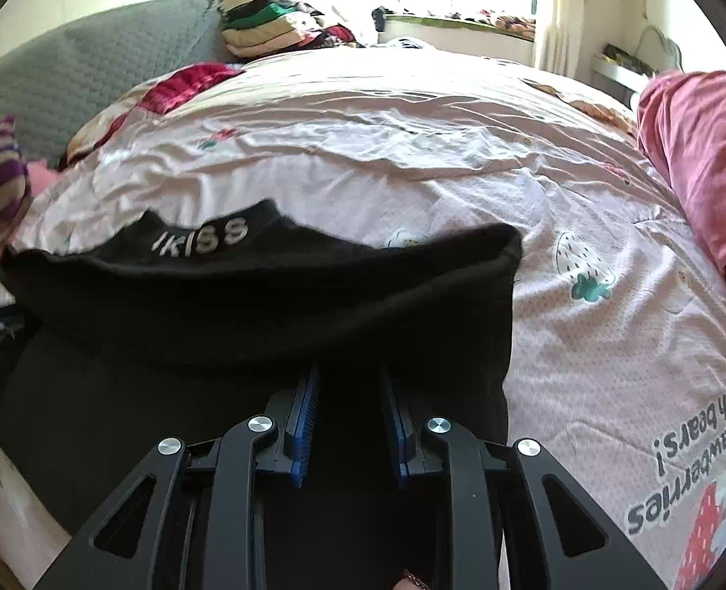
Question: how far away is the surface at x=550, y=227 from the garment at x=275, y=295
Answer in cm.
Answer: Around 20.8 centimetres.

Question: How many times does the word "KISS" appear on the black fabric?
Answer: The word appears once.

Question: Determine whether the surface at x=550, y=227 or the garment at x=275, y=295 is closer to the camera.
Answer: Looks like the garment at x=275, y=295.

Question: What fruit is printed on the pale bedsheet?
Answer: Strawberries

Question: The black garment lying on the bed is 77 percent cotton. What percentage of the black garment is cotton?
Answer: The black garment is 77 percent cotton.

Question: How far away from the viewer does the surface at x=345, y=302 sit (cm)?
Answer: 13.7 centimetres.

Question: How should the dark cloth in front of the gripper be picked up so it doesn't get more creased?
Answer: Gently, by two corners

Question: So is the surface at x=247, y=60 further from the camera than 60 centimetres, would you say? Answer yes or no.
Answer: Yes.

